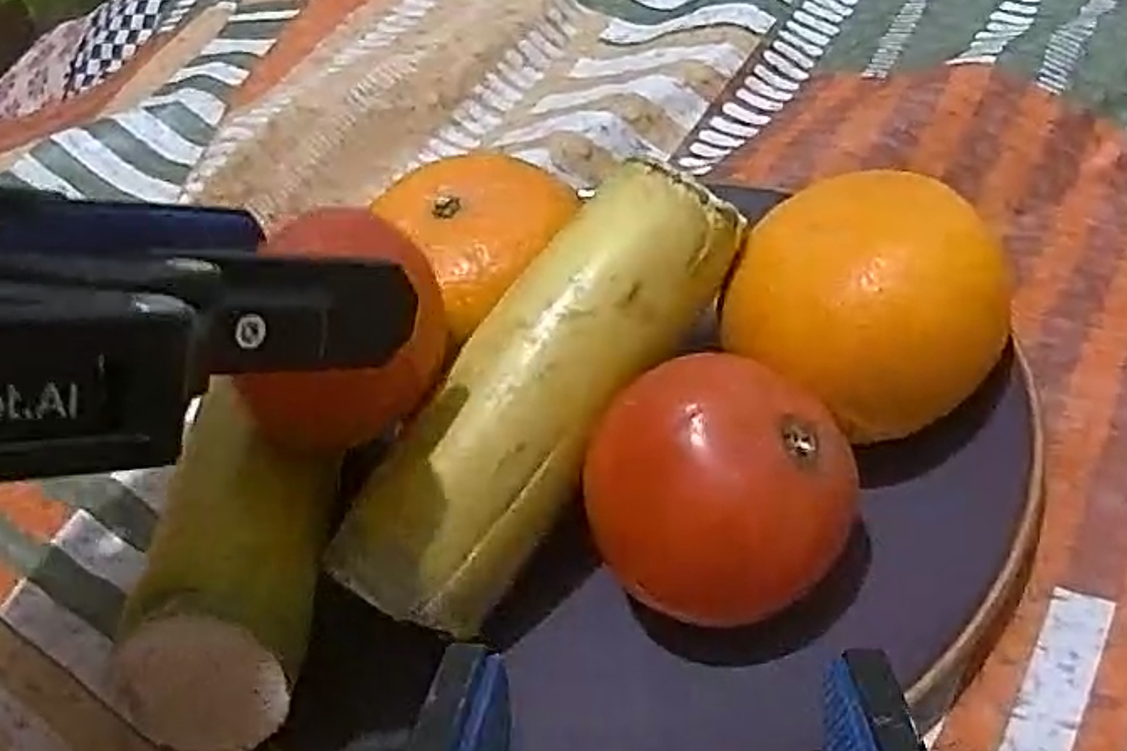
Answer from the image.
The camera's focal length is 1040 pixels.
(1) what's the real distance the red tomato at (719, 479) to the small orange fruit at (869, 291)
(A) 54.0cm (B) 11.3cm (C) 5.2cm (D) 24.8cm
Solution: (C)
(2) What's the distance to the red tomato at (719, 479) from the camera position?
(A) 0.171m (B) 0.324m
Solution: (A)
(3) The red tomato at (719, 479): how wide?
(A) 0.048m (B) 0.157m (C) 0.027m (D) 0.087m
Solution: (A)
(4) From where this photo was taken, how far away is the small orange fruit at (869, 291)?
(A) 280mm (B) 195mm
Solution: (B)
